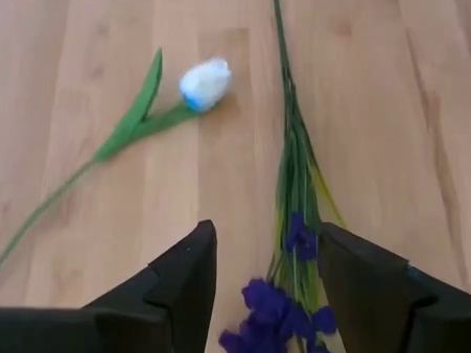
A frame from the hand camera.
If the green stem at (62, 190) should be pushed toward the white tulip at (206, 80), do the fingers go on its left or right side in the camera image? left
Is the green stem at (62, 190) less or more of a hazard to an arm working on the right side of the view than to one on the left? less
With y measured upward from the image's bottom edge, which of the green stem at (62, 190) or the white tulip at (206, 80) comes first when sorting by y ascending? the green stem
